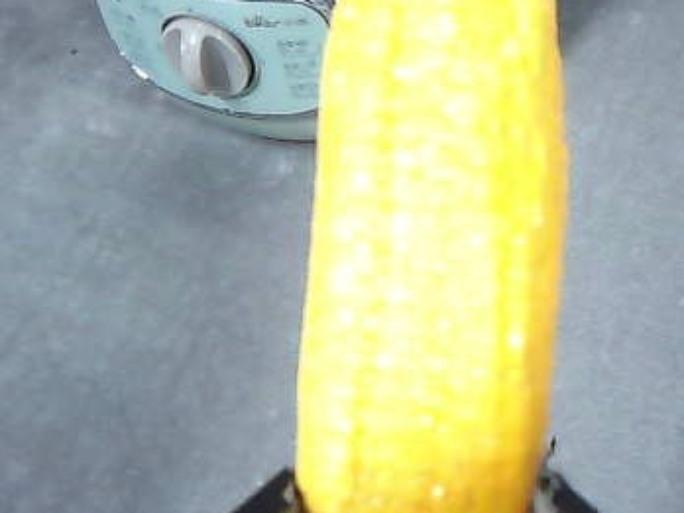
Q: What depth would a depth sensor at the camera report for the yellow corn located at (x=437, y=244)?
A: roughly 113 mm
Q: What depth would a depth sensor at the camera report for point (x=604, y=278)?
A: roughly 390 mm
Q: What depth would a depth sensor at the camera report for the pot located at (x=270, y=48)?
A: roughly 368 mm
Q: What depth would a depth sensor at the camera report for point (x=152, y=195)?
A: roughly 462 mm
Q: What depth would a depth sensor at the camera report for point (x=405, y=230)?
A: roughly 113 mm
